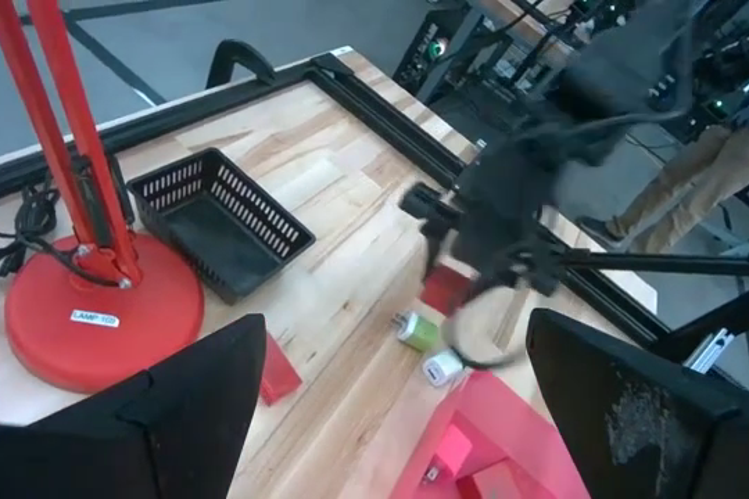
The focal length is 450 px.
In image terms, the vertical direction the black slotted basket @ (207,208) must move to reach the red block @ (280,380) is down.
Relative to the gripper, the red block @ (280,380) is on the left.
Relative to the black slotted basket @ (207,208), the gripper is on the right.
